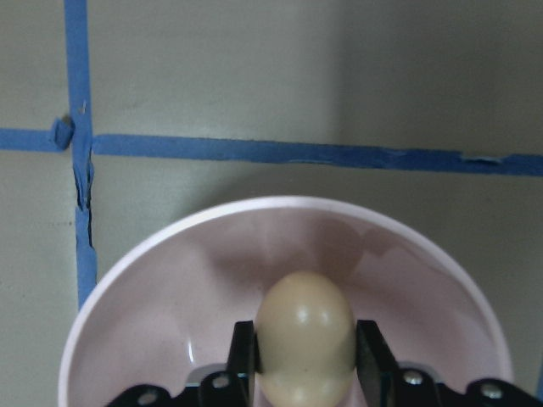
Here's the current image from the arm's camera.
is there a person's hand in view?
No, there's no hand in the shot.
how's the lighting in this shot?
dim, with soft shadows
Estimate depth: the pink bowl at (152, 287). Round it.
7 in
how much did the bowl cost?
can't tell from a photo
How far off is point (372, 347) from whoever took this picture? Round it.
5 in
